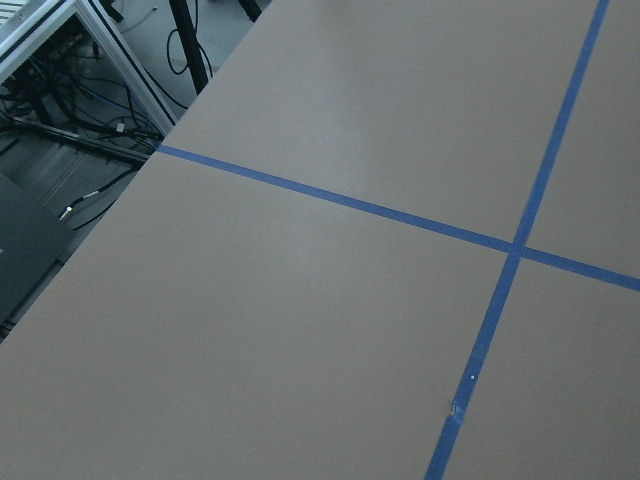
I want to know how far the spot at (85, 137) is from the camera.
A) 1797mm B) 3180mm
A

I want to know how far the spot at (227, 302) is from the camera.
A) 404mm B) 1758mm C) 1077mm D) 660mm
A

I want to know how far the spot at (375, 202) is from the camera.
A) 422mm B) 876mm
A

